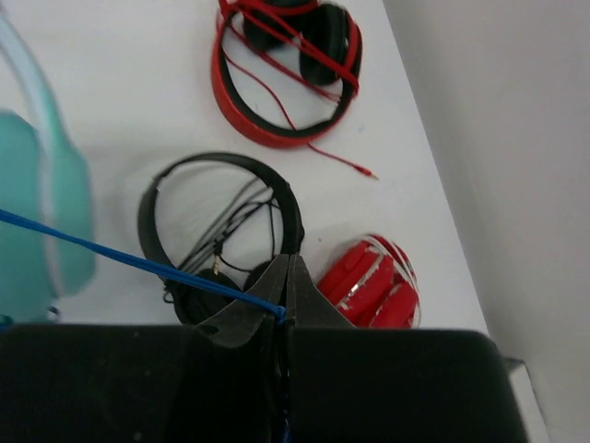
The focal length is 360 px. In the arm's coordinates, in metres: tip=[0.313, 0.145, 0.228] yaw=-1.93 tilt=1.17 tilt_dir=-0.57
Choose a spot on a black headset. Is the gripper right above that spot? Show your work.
Black headset: at (195, 305)
Where the gripper would land: (208, 287)
Offset right in the image ≈ -0.008 m
Offset up in the image ≈ -0.014 m
Image right, in the arm's axes = (cos(yaw), sin(yaw)) = (cos(-1.93), sin(-1.93)) = (-0.352, -0.936)
Image up, in the arm's axes = (-sin(yaw), cos(yaw)) = (0.936, -0.352)
Move = offset right × image right + offset up × image up = -0.008 × (-0.352, -0.936) + (-0.014) × (0.936, -0.352) = (-0.010, 0.012) m
Target = tip + move = (0.313, 0.145) + (-0.010, 0.012) = (0.303, 0.157) m
Length of the move = √((-0.010)² + 0.012²) = 0.016 m
Lined up (within 0.02 m)? 0.016 < 0.02, so yes
